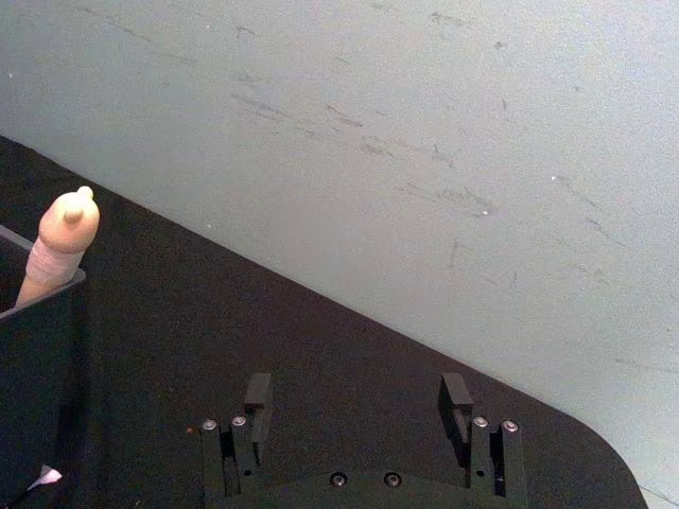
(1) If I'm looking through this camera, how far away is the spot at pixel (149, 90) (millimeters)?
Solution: 438
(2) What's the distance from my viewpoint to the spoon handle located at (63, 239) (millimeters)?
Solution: 144
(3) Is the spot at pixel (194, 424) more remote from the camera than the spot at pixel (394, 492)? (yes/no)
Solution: Yes
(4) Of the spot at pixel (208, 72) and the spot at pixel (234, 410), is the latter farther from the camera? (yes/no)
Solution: No
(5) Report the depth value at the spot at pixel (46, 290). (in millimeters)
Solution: 154
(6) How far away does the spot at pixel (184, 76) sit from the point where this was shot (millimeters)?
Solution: 422
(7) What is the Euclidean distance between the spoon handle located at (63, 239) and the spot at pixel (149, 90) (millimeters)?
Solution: 354
